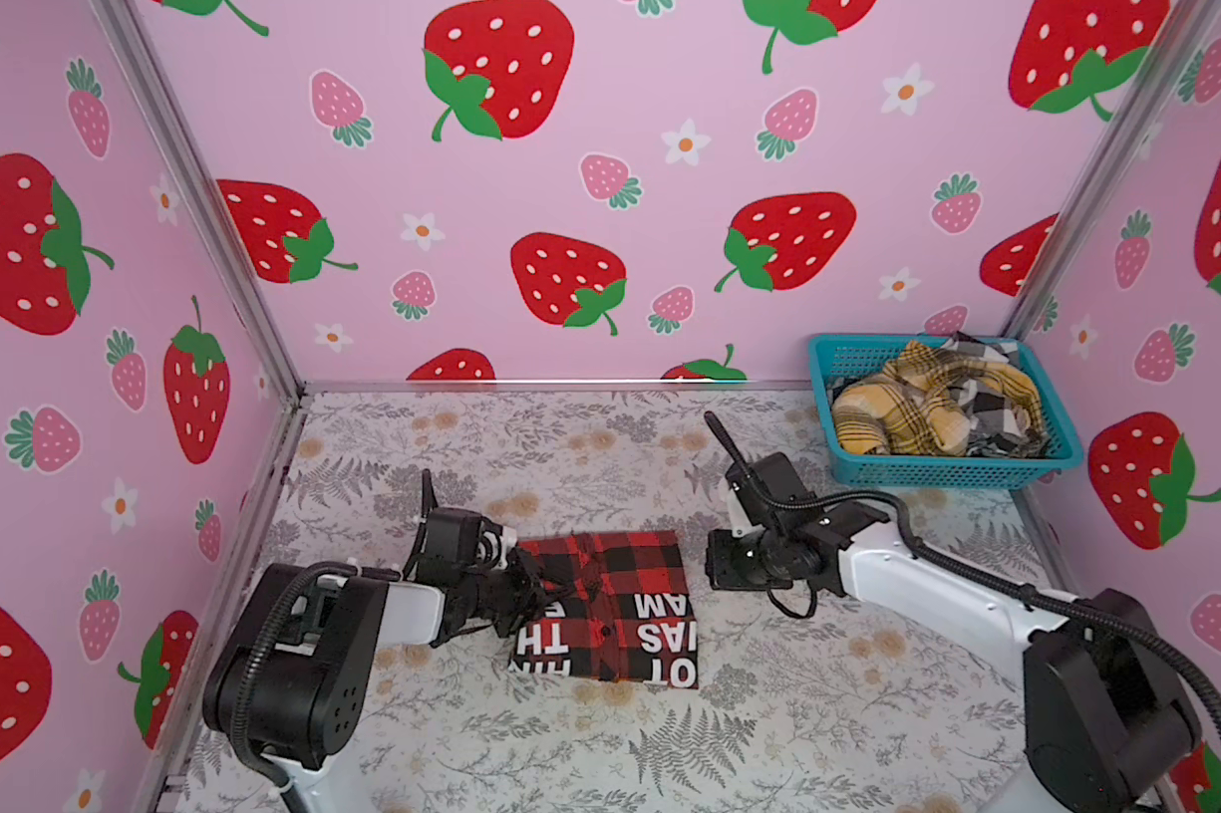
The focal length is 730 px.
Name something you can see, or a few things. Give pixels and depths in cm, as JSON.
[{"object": "teal plastic basket", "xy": [896, 405], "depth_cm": 106.1}, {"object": "yellow plaid shirt", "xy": [924, 404], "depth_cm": 107.6}]
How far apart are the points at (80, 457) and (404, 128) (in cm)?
54.3
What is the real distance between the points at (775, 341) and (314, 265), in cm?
72.8
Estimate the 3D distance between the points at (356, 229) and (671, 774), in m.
0.842
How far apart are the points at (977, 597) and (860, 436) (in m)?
0.518
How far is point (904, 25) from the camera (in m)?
1.084
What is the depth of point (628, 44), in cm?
85.7
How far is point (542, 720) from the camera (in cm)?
88.3
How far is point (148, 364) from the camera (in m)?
0.887
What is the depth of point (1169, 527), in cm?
87.2
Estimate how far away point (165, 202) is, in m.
0.927
